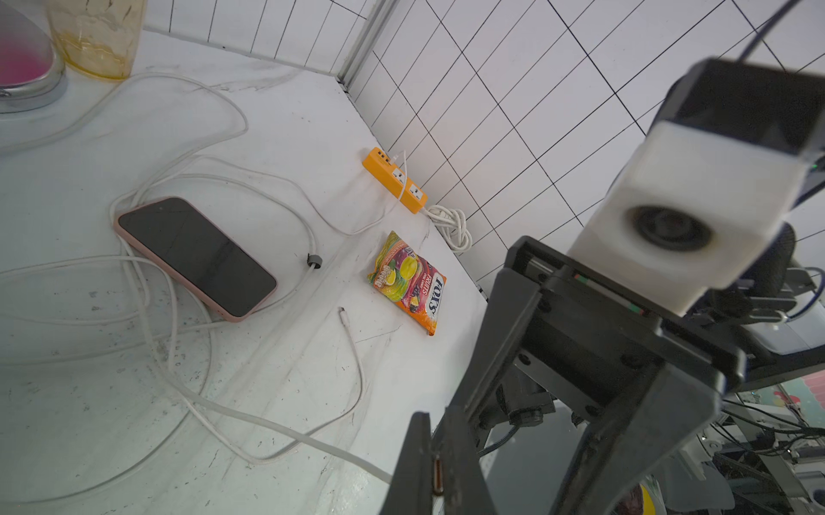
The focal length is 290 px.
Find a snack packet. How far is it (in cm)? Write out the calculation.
Pixel: (405, 277)
Endpoints: (378, 254), (438, 306)
Apparent size = √((438 - 378)² + (306 - 254)²) = 79 px
True size ≈ 14.1 cm
Distance = focal length × true size / apparent size = 290 × 14.1 / 79 = 51.8 cm
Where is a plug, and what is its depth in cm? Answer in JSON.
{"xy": [379, 165], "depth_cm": 61.3}
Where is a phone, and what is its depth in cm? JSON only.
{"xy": [164, 228], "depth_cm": 30.2}
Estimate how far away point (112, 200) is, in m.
0.294
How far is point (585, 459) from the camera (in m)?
0.110
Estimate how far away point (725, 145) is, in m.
0.067
